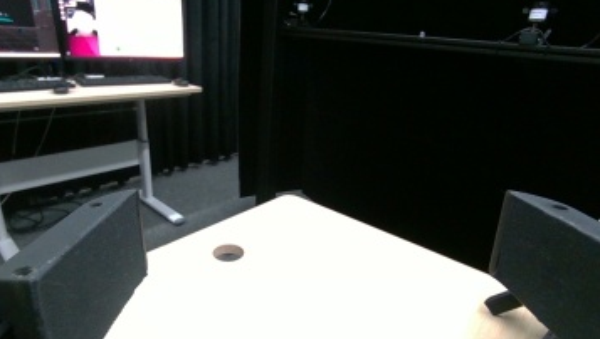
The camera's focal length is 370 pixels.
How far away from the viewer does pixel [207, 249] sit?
I'd say 57.7cm.
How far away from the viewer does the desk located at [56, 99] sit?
I'd say 138.2cm.
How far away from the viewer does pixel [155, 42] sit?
I'd say 198.4cm.
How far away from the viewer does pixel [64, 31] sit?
I'd say 166.7cm.
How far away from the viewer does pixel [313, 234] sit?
I'd say 65.1cm.
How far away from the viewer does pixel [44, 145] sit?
I'd say 187.8cm.
